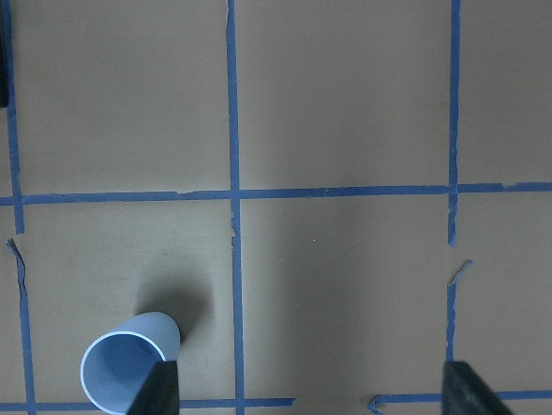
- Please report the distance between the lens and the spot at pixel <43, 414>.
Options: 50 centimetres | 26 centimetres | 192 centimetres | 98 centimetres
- 50 centimetres
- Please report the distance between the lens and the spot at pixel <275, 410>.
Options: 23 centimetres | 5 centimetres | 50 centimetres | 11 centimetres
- 50 centimetres
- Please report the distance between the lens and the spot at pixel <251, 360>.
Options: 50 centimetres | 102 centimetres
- 50 centimetres
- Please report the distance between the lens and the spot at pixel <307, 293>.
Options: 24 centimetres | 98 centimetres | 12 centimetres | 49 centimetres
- 49 centimetres
